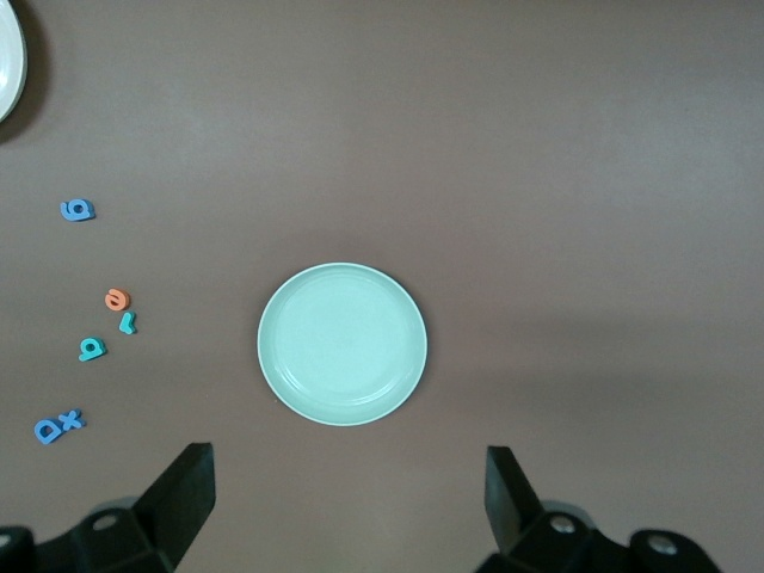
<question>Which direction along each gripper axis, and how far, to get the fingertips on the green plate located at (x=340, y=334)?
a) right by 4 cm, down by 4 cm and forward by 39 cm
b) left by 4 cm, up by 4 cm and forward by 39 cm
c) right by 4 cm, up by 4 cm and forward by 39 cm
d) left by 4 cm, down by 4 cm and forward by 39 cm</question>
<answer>d)</answer>
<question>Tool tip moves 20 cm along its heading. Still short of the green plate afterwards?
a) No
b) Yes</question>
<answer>b)</answer>
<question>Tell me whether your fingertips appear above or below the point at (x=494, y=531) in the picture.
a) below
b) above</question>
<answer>b)</answer>
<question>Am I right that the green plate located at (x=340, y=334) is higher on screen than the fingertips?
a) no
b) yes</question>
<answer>b)</answer>
